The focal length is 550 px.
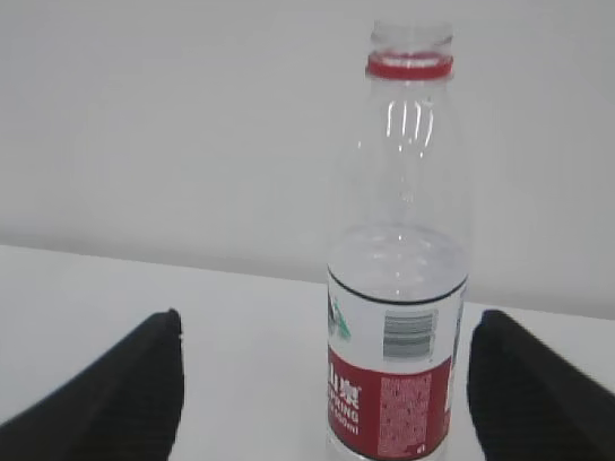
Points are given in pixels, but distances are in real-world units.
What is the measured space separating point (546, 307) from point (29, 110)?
0.457 meters

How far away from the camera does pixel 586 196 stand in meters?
0.395

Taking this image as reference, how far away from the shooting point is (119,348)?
100mm

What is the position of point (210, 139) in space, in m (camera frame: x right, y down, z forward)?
(-0.078, -0.073, 0.448)

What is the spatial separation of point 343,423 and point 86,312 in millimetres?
249

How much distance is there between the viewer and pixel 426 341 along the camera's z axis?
0.233 m

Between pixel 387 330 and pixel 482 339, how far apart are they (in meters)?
0.122

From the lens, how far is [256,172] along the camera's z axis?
45.2 centimetres

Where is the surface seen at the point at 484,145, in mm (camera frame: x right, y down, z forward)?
(128, -62, 395)

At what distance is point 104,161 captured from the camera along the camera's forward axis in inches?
18.99

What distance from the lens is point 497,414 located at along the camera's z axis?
10.3cm

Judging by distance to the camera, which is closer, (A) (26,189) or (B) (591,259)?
(B) (591,259)

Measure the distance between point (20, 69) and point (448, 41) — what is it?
1.256 feet

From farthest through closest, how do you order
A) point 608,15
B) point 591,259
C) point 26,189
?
point 26,189 > point 591,259 > point 608,15

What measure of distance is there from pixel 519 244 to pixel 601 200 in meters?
0.066

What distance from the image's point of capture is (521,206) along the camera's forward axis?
41.0cm

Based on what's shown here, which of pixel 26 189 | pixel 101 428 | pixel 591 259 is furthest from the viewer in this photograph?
pixel 26 189

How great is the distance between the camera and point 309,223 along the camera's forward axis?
46.1cm

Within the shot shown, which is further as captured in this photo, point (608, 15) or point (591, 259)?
point (591, 259)

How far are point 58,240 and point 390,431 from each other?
400mm

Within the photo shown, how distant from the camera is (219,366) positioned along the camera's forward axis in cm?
37.9

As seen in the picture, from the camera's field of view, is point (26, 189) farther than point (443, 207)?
Yes

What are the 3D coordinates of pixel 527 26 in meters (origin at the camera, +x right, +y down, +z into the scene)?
(0.141, -0.131, 0.351)
